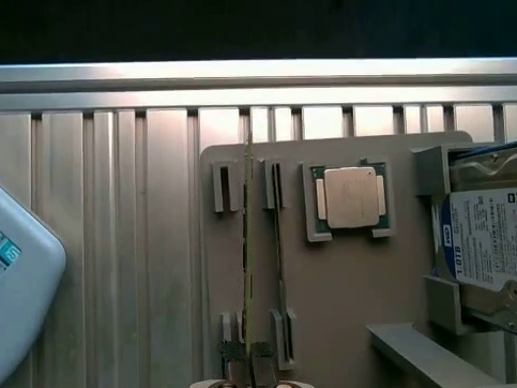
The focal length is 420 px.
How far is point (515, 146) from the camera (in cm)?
22.3
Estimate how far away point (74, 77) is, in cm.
32.2
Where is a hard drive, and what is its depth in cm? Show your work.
Pixel: (502, 240)
Endpoints: (502, 146), (502, 327)
Apparent span = 327 − 146 = 181 px
Actual span ≈ 10.2 cm
Depth = focal length × actual span ÷ apparent span = 420 × 10.2 ÷ 181 = 23.7 cm
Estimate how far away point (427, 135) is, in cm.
31.9
